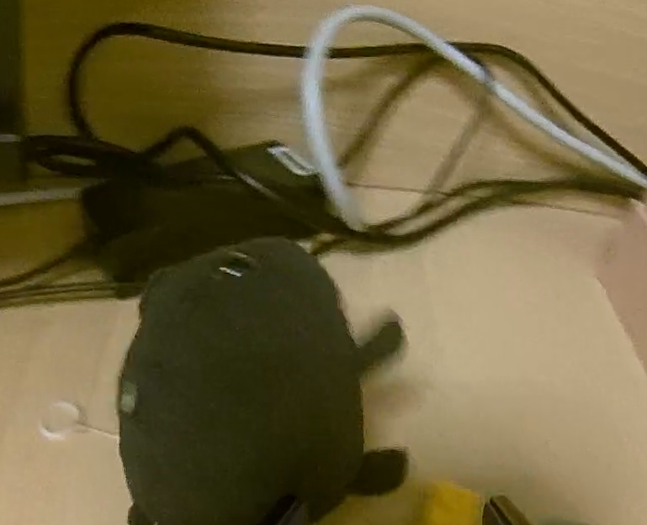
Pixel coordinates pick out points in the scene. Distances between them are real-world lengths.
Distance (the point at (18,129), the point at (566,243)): 279 millimeters
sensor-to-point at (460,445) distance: 219 millimeters
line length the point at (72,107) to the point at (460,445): 252 millimeters
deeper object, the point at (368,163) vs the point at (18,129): The point at (368,163)
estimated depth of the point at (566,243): 332 millimeters
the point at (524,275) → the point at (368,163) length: 103 millimeters
